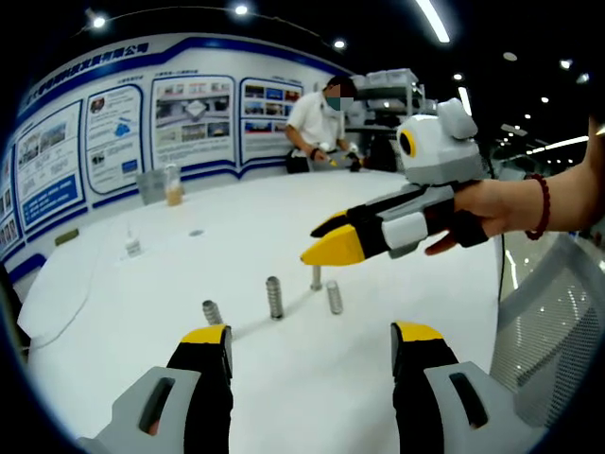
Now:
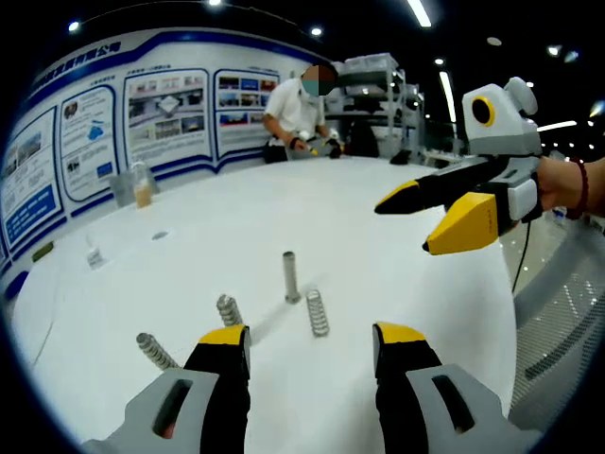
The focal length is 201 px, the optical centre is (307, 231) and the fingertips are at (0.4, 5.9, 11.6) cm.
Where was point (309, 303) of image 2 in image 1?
[329, 291]
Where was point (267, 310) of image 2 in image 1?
[297, 294]
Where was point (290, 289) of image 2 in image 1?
[315, 280]
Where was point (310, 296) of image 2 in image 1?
[330, 286]
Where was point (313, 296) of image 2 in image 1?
[332, 286]
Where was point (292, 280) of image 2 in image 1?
[317, 272]
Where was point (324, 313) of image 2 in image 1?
[340, 299]
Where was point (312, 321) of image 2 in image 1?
[331, 302]
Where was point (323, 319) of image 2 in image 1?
[339, 302]
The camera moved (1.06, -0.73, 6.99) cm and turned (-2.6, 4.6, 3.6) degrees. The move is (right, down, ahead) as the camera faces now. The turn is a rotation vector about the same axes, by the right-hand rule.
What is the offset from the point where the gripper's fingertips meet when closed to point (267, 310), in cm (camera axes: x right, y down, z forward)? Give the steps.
In image 1: (297, 294)
Lens distortion: too large to triangulate
Depth by eye: about 19.5 cm
Right of the camera: about -4.1 cm
Down from the camera: about 8.2 cm
Offset = (right, down, depth) - fingertips = (-4.1, 8.2, 19.5) - (0.4, 5.9, 11.6) = (-4.5, 2.3, 7.9) cm
Between the fingers? no
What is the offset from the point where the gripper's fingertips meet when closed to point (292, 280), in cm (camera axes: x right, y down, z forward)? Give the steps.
In image 1: (317, 272)
Lens distortion: small
Without the rotation = (317, 272) rotated by (2.6, -4.6, -3.6) degrees = (303, 262)
Parallax in y = 262 - 280 = -18 px
Pixels from centre = 262 - 231 = 31 px
Depth = (focal length * move down - pixels from centre * move ahead) / parallax = (201 * (-0.73) - 31 * 6.99) / (-18) = (-146.73 - 216.69) / (-18) = -363.42 / (-18) = 20.2 cm
Right of the camera = (x - centre x) * depth / focal length = (292 - 307) * 20.2 / 201 = -1.5 cm
Down from the camera = (y - centre y) * depth / focal length = (280 - 231) * 20.2 / 201 = 4.9 cm
Offset = (right, down, depth) - fingertips = (-1.5, 4.9, 20.2) - (0.4, 5.9, 11.6) = (-1.9, -1.0, 8.6) cm
Between the fingers? no
